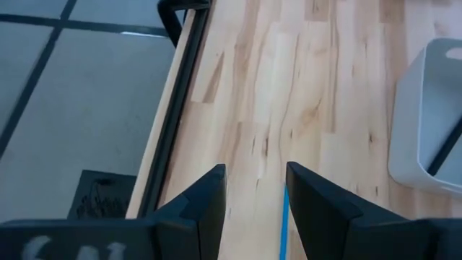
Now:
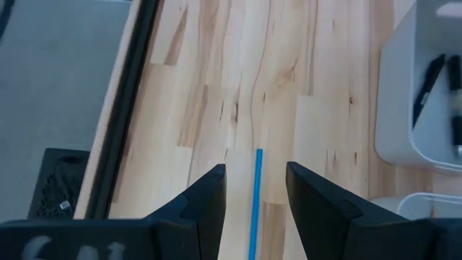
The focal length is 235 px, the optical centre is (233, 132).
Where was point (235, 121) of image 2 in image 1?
[265, 155]
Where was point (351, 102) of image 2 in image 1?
[371, 141]
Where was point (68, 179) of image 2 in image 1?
[101, 199]
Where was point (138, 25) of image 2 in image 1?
[182, 69]
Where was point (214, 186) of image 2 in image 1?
on the gripper
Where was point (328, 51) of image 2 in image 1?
[349, 93]
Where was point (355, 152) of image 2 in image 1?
[376, 186]
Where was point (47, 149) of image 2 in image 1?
[83, 171]
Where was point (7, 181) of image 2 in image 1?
[36, 198]
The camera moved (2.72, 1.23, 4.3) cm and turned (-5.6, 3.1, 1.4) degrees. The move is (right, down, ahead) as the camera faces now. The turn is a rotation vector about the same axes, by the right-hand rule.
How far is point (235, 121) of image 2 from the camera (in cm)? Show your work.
In image 1: (265, 155)
Lens distortion: small
Without the rotation = (265, 155) rotated by (5.6, -3.1, -1.4) degrees = (252, 131)
Shift in x = 252 - 235 = 17 px
Pixels from centre = 252 - 233 = 19 px
Depth = (focal length * move right - pixels from centre * move ahead) / shift = (235 * 2.72 - 19 * 4.3) / 17 = (639.2 - 81.7) / 17 = 557.5 / 17 = 32.8 cm
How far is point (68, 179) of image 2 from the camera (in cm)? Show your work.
In image 1: (101, 199)
Lens distortion: small
Without the rotation = (101, 199) rotated by (5.6, -3.1, -1.4) degrees = (89, 180)
Shift in x = 89 - 68 = 21 px
Pixels from centre = 89 - 233 = -144 px
Depth = (focal length * move right - pixels from centre * move ahead) / shift = (235 * 2.72 - (-144) * 4.3) / 21 = (639.2 - (-619.2)) / 21 = 1258.4 / 21 = 59.9 cm
